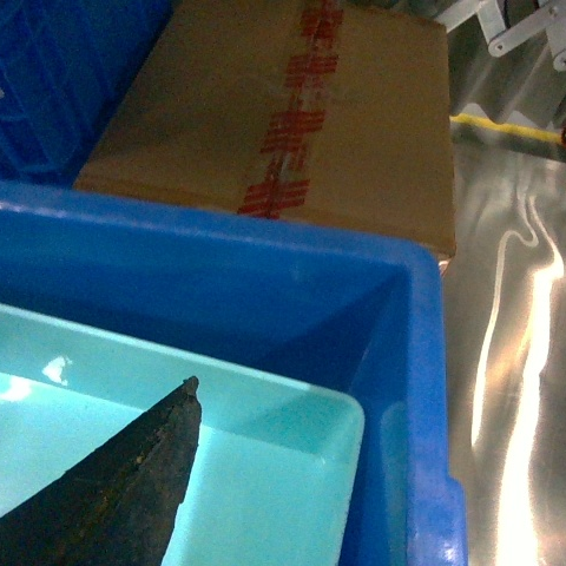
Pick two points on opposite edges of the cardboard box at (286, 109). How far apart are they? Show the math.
Real span ≈ 37.6 cm
Edge pixels: (134, 81), (449, 140)
Span in pixels = √((449 − 134)² + (140 − 81)²) = 320 px
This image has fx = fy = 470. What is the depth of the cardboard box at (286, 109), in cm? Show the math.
Distance from the camera = focal length × real span ÷ span in pixels = 470 × 37.6 ÷ 320 = 55.2 cm
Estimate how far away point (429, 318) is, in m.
0.225
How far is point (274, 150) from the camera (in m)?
0.516
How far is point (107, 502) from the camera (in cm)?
6.7
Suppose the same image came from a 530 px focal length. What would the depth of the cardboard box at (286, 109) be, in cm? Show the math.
Distance from the camera = focal length × real span ÷ span in pixels = 530 × 37.6 ÷ 320 = 62.3 cm
